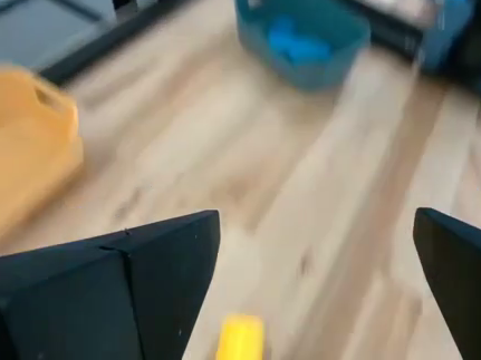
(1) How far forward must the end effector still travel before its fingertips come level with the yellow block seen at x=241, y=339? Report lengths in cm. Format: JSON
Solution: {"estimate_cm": 8.8}
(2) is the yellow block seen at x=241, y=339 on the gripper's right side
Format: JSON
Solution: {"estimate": false}
